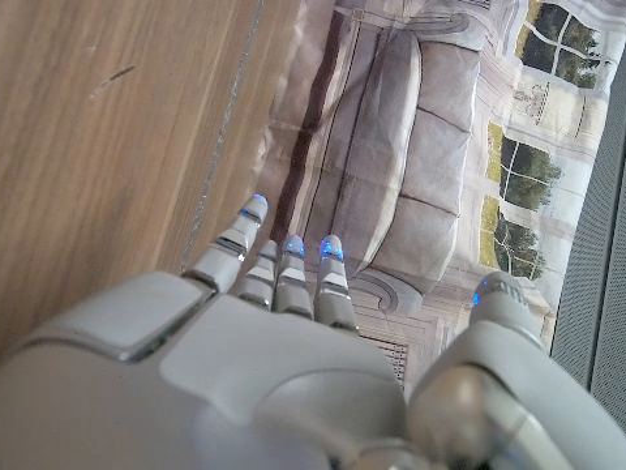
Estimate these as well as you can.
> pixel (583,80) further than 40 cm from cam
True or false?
True
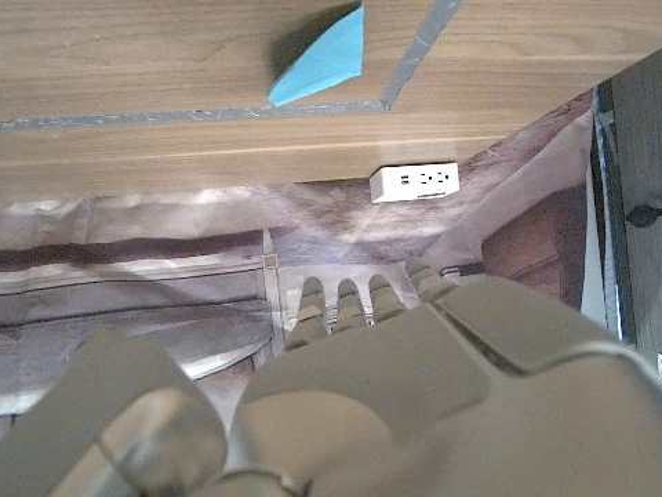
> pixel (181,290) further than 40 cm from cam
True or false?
True
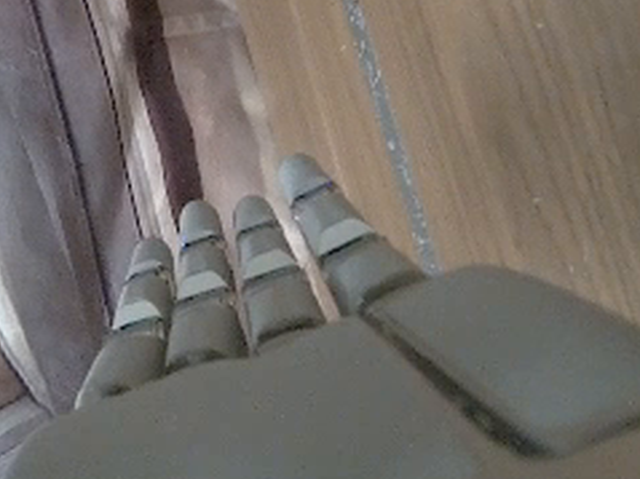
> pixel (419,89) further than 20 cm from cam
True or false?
True
